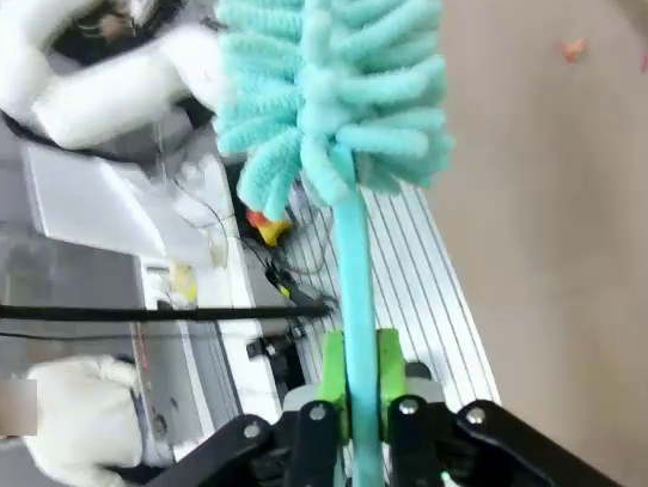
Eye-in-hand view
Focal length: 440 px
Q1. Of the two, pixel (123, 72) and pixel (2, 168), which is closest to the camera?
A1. It's pixel (123, 72).

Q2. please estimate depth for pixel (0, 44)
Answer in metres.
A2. 0.499 metres, roughly.

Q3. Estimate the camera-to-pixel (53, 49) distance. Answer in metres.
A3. Roughly 0.587 metres from the viewpoint.

